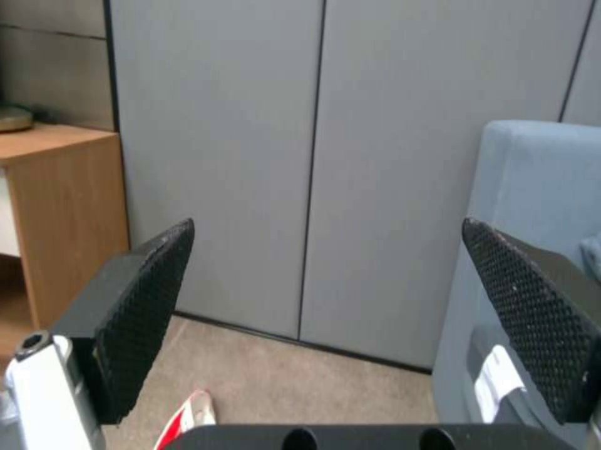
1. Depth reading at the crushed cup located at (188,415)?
The camera is separated from the crushed cup located at (188,415) by 27.0 in.
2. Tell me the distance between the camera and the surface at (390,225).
The range from the camera to the surface at (390,225) is 32.7 in.
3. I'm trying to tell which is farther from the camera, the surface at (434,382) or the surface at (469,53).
Of the surface at (434,382) and the surface at (469,53), the more remote from the camera is the surface at (434,382).
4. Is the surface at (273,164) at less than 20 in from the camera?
No
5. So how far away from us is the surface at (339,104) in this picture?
From the lens, the surface at (339,104) is about 30.2 in away.
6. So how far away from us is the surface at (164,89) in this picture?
From the look of it, the surface at (164,89) is 33.2 in from the camera.
